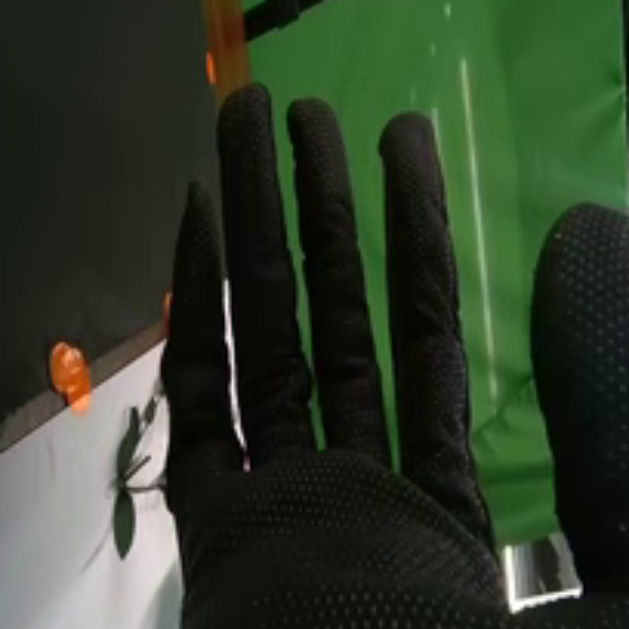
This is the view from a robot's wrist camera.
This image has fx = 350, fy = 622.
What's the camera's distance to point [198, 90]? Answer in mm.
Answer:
314 millimeters
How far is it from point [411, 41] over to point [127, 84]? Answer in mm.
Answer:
1181 millimeters
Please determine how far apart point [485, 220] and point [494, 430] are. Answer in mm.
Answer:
458 millimeters
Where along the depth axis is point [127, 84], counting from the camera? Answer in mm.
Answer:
219 millimeters
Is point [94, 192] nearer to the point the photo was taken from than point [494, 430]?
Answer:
yes
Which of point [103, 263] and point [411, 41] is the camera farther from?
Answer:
point [411, 41]
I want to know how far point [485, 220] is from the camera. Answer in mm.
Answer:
1241 millimeters
